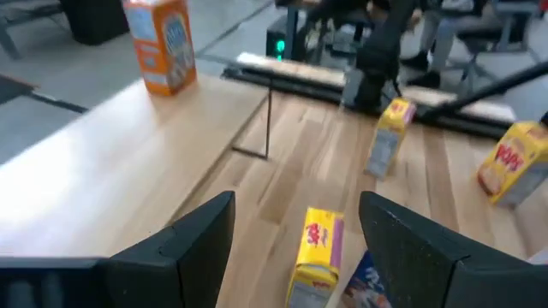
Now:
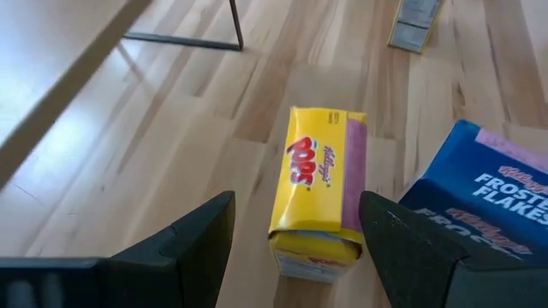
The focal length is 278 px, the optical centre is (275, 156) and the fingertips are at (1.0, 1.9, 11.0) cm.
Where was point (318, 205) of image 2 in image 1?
[320, 254]
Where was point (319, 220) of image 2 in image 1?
[320, 260]
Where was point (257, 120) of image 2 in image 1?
[274, 208]
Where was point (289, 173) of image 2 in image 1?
[307, 238]
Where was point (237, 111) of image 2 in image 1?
[261, 200]
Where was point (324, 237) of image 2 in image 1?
[322, 269]
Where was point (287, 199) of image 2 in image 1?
[306, 250]
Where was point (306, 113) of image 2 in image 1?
[315, 211]
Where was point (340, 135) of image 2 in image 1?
[331, 224]
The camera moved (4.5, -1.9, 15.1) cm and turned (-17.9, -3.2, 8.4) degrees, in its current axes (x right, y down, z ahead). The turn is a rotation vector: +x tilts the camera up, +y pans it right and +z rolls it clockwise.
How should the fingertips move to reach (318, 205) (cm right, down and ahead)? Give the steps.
In image 1: (320, 254)
Lens distortion: small
With the camera's turn undone = (320, 254) rotated by (17.9, 3.2, -8.4) degrees = (340, 156)
Disparity in y = 156 - 205 = -49 px
Pixels from centre = 156 - 156 = 0 px
Depth = (focal length × move down - pixels from centre × move ahead) / disparity = (278 × (-1.9) - 0 × 15.1) / (-49) = (-528.2 - 0) / (-49) = -528.2 / (-49) = 10.8 cm
Right of the camera = (x - centre x) × depth / focal length = (318 - 275) × 10.8 / 278 = 1.7 cm
Down from the camera = (y - centre y) × depth / focal length = (205 - 156) × 10.8 / 278 = 1.9 cm
From the fingertips = (right, down, depth) - fingertips = (1.7, 1.9, 10.8) - (1.0, 1.9, 11.0) = (0.7, 0.0, -0.2) cm
Between the fingers? yes
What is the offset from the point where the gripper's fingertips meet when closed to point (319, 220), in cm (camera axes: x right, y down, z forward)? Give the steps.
In image 1: (320, 260)
Lens distortion: small
With the camera's turn undone = (320, 260) rotated by (17.9, 3.2, -8.4) degrees = (341, 161)
Disparity in y = 161 - 220 = -59 px
Pixels from centre = 161 - 156 = 5 px
Depth = (focal length × move down - pixels from centre × move ahead) / disparity = (278 × (-1.9) - 5 × 15.1) / (-59) = (-528.2 - 75.5) / (-59) = -603.7 / (-59) = 10.2 cm
Right of the camera = (x - centre x) × depth / focal length = (319 - 275) × 10.2 / 278 = 1.6 cm
Down from the camera = (y - centre y) × depth / focal length = (220 - 156) × 10.2 / 278 = 2.3 cm
From the fingertips = (right, down, depth) - fingertips = (1.6, 2.3, 10.2) - (1.0, 1.9, 11.0) = (0.6, 0.4, -0.8) cm
Between the fingers? yes
